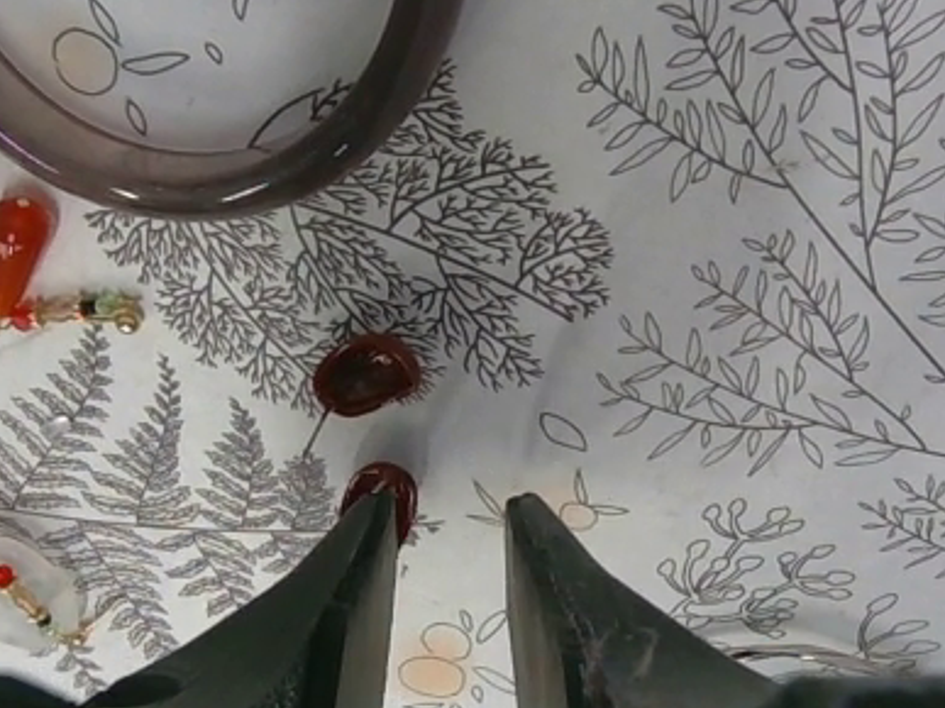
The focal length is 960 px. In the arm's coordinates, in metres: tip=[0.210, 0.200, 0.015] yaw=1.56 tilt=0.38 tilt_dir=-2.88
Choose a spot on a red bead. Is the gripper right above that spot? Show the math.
Red bead: at (374, 372)
Spot straight below the gripper: (458, 475)
Offset right in the image ≈ -0.011 m
Offset up in the image ≈ 0.022 m
Image right, in the arm's axes = (cos(yaw), sin(yaw)) = (cos(1.56), sin(1.56)) = (0.011, 1.000)
Image up, in the arm's axes = (-sin(yaw), cos(yaw)) = (-1.000, 0.011)
Move = offset right × image right + offset up × image up = -0.011 × (0.011, 1.000) + 0.022 × (-1.000, 0.011) = (-0.022, -0.011) m
New position = tip + move = (0.210, 0.200) + (-0.022, -0.011) = (0.188, 0.189) m
Distance to move = √((-0.022)² + (-0.011)²) = 0.025 m
Lined up (within 0.02 m)? 0.025 ≥ 0.02, so no
